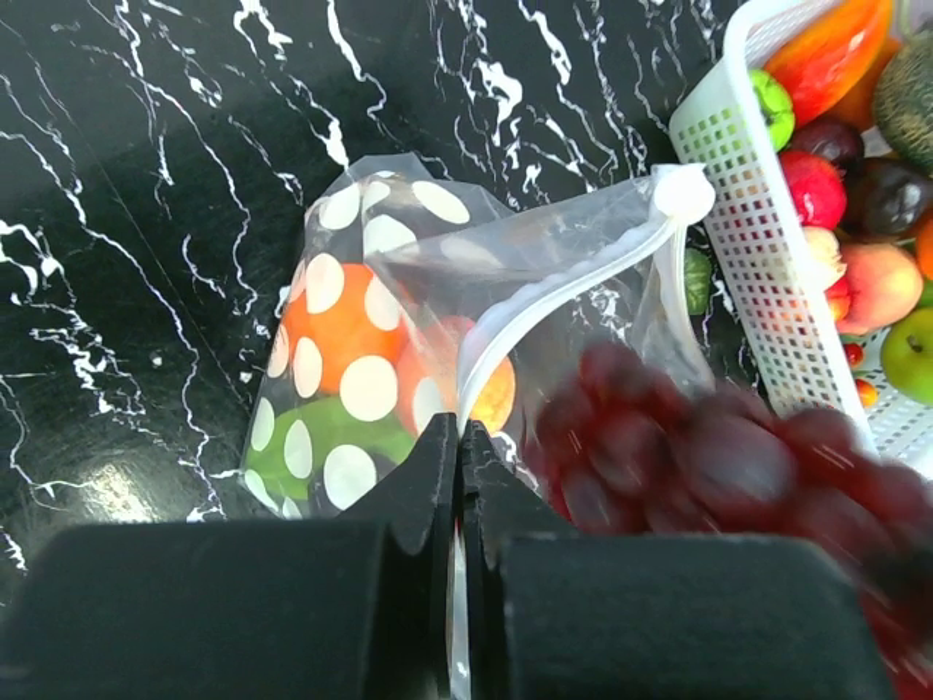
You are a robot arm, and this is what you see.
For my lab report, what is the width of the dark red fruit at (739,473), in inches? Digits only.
0.9
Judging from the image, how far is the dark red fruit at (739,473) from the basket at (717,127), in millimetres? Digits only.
332
